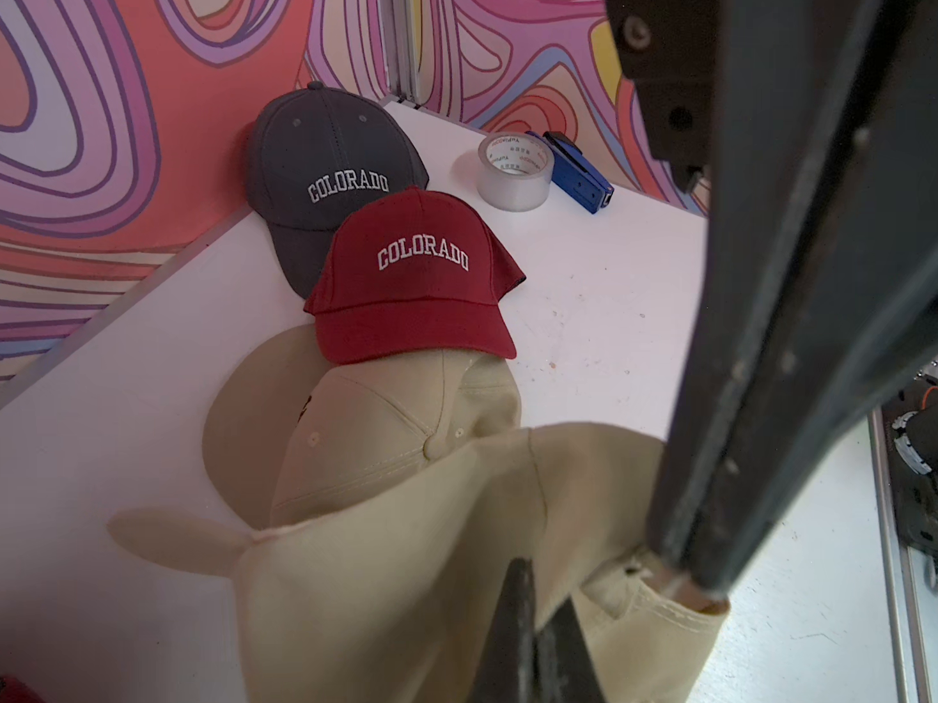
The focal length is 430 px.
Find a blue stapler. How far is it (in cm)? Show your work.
Location: (577, 172)
Opposite edges: (541, 138), (604, 207)
Size in the image = sqrt((604 - 541)^2 + (207 - 138)^2) = 93 px
Physical size ≈ 13.2 cm
Depth = focal length * physical size / size in the image = 430 * 13.2 / 93 = 61.0 cm
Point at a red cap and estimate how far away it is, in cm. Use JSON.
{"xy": [419, 278], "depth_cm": 36.0}
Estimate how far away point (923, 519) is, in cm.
37.9
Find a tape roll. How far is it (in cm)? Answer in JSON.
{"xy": [512, 172], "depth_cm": 56.8}
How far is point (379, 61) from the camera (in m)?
0.662
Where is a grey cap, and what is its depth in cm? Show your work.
Location: (325, 165)
Opposite edges: (265, 221), (385, 110)
Size in the image = sqrt((385 - 265)^2 + (221 - 110)^2) = 163 px
Physical size ≈ 17.0 cm
Depth = focal length * physical size / size in the image = 430 * 17.0 / 163 = 44.8 cm
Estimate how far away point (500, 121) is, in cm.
70.9
